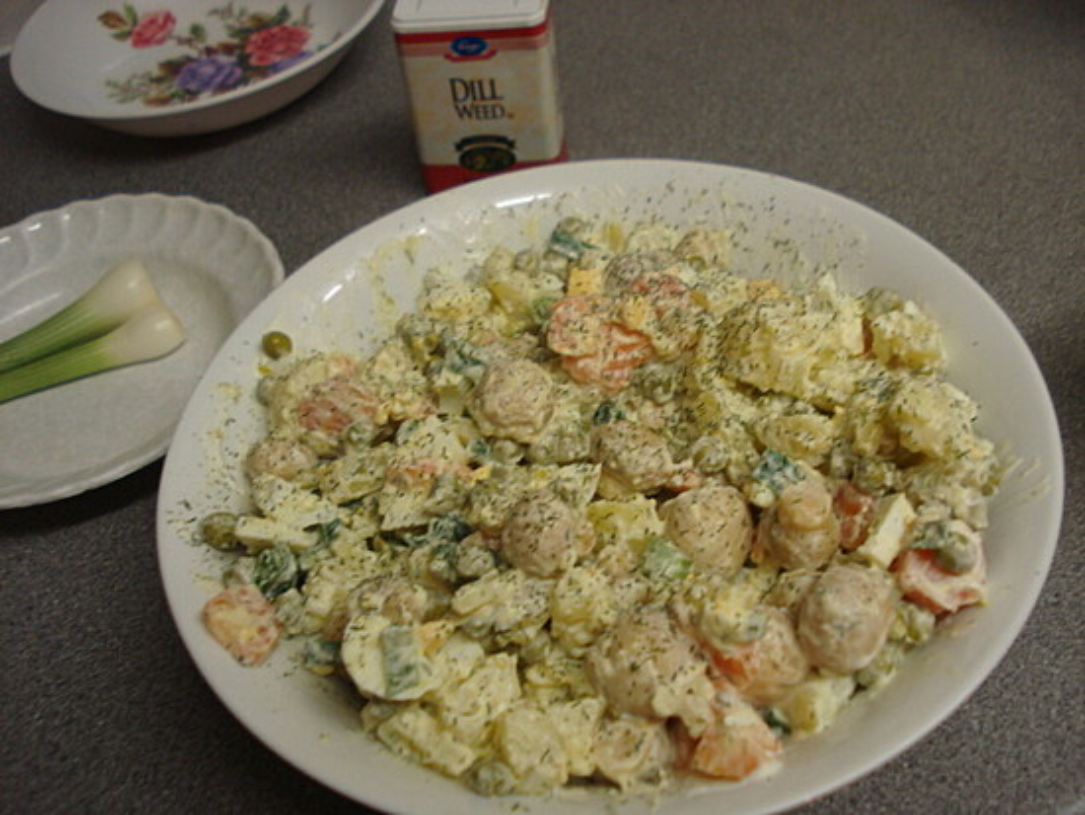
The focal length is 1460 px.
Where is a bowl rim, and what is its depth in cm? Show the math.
Location: (543, 190)
Endpoints: (219, 356), (1056, 521)
Span in the image = √((1056 − 219)² + (521 − 356)²) = 853 px
True span ≈ 29.4 cm
Distance from the camera = focal length × true span / span in the image = 1460 × 29.4 / 853 = 50.3 cm
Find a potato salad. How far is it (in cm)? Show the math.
Location: (610, 514)
Endpoints: (208, 543), (995, 466)
Span in the image = √((995 − 208)² + (543 − 466)²) = 791 px
True span ≈ 23.0 cm
Distance from the camera = focal length × true span / span in the image = 1460 × 23.0 / 791 = 42.5 cm
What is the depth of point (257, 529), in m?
0.43
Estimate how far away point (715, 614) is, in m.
0.39
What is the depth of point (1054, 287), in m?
0.55
